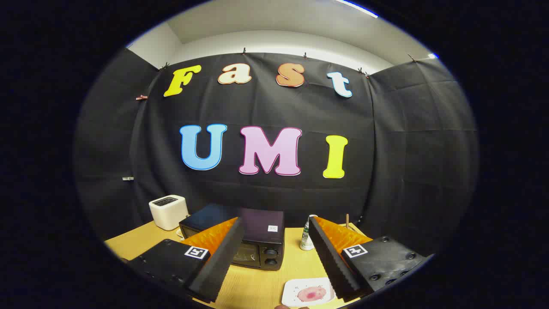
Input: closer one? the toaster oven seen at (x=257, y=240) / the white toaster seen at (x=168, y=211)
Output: The toaster oven, by the look of it.
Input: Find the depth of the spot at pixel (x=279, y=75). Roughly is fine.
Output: I'd say 79cm.
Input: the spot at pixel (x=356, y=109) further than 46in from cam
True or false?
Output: false
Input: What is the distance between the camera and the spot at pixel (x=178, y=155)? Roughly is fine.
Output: Looks like 75cm.
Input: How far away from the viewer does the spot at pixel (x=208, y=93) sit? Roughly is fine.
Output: Approximately 76cm.
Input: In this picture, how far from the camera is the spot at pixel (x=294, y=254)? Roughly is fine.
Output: Looks like 44cm.
